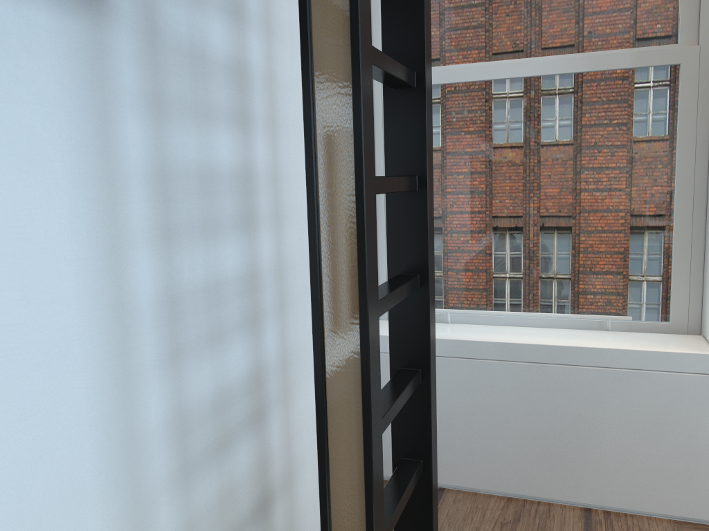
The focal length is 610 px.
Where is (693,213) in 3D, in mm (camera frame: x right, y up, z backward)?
(1393, 215, -2524)

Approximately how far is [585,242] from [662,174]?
1.34ft

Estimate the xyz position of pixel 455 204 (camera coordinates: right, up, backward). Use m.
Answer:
(0.47, 0.28, -2.85)

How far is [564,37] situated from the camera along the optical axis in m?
2.63

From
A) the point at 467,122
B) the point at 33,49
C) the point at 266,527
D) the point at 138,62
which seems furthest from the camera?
the point at 467,122

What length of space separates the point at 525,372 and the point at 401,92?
54.7 inches

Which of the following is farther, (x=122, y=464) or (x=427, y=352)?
(x=427, y=352)

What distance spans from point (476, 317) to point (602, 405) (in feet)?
2.24

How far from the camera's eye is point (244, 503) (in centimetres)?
181

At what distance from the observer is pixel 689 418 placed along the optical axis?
233 cm

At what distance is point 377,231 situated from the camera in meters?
2.99

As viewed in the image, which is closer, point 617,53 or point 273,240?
point 273,240

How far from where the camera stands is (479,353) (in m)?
2.57

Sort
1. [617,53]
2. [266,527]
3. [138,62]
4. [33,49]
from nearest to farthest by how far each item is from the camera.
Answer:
[33,49] → [138,62] → [266,527] → [617,53]

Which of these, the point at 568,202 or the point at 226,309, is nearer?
the point at 226,309

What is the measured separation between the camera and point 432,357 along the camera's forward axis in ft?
5.66

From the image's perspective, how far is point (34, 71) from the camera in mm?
1085

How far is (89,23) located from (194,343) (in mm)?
770

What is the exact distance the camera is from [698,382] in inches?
90.8

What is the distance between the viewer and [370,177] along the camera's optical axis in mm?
1176

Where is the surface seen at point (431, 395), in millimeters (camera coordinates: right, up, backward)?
(214, -366, -1720)

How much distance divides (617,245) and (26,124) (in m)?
2.32

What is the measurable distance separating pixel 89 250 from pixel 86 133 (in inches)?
9.1
